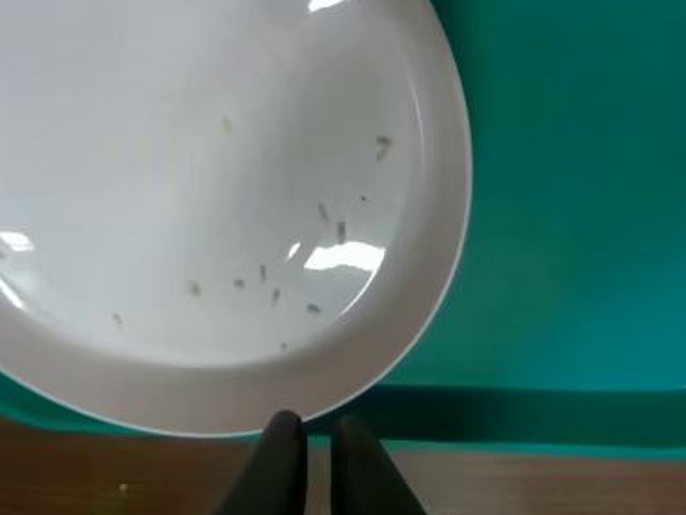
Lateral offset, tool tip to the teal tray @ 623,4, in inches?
2.8 in right, roughly.
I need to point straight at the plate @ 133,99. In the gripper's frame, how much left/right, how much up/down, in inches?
You'd move 2.1 in left and 1.3 in up.
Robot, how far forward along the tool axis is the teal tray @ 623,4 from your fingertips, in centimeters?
I'd say 7.7 cm.
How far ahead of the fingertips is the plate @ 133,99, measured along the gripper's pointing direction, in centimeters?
Around 9.6 cm forward.
